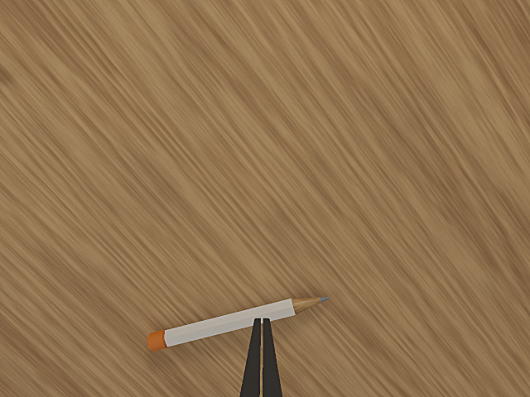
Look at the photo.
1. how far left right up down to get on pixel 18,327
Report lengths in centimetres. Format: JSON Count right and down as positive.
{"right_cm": -12.8, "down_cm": 2.4}
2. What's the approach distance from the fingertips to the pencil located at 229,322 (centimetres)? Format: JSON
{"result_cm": 3.0}
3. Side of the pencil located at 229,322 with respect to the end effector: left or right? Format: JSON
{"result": "left"}
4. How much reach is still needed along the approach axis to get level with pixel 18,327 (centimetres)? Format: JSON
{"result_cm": 3.9}
